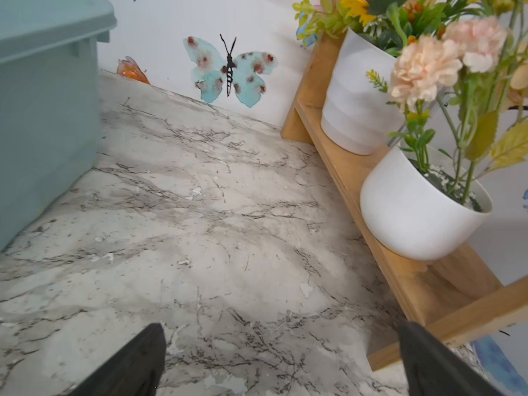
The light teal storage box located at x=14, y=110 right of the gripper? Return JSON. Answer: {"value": false}
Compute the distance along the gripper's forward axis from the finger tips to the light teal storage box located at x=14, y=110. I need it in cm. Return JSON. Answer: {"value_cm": 9}
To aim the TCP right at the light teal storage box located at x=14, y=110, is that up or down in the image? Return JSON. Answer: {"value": "up"}
